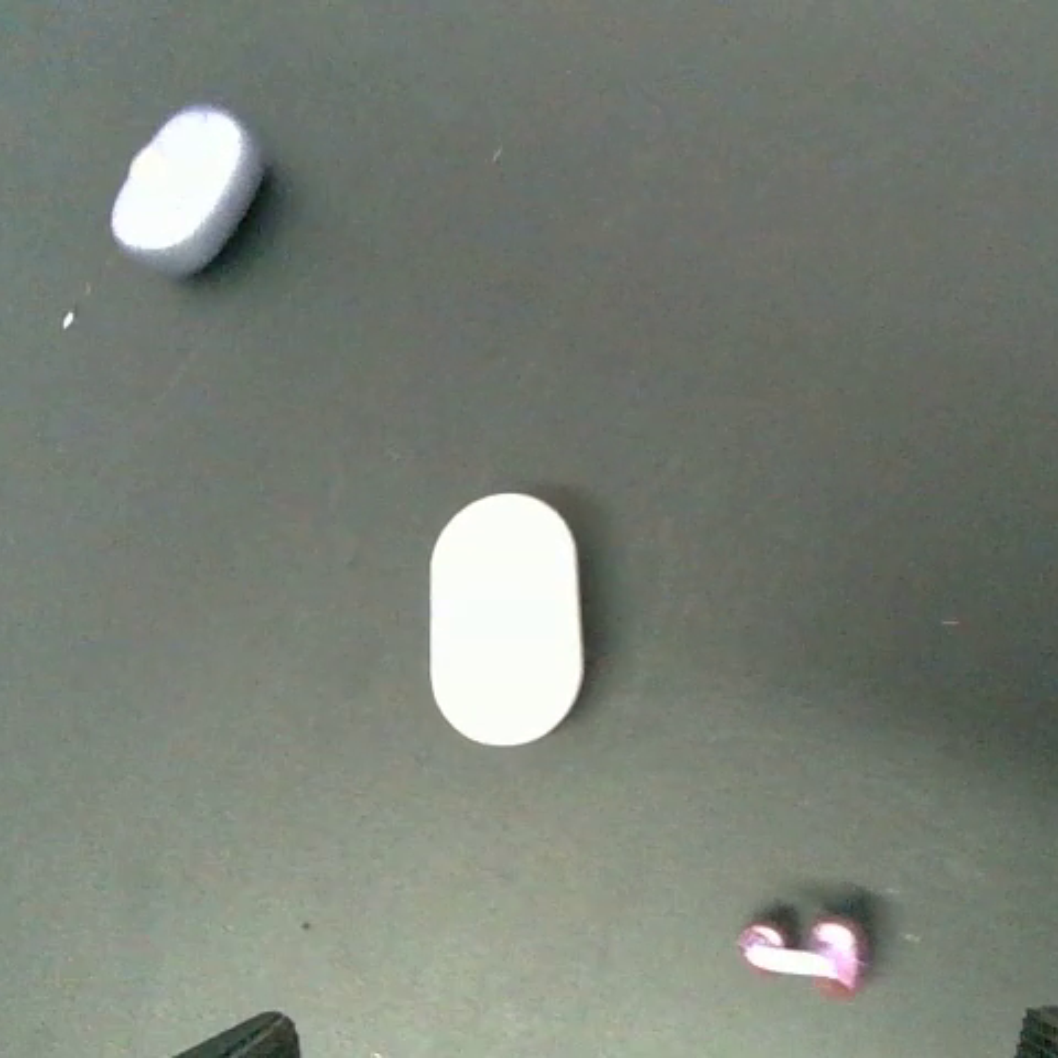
[INFO] the white oval charging case at pixel (505, 618) span across: 1.7 inches.
[INFO] the white oval charging case at pixel (505, 618) long side: 2.7 inches.
[INFO] distance from camera to the white oval charging case at pixel (505, 618): 10.0 inches.
